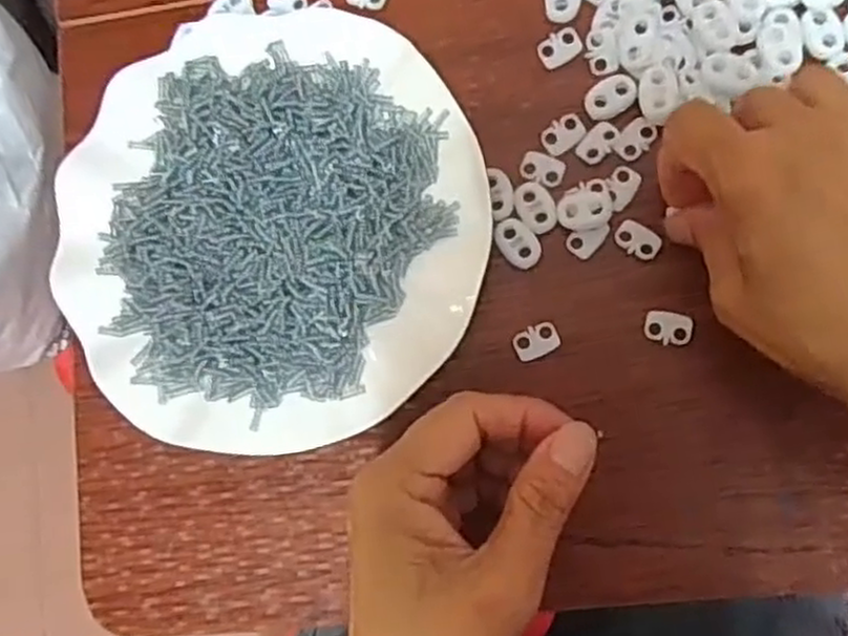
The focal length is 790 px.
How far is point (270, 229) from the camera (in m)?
0.326
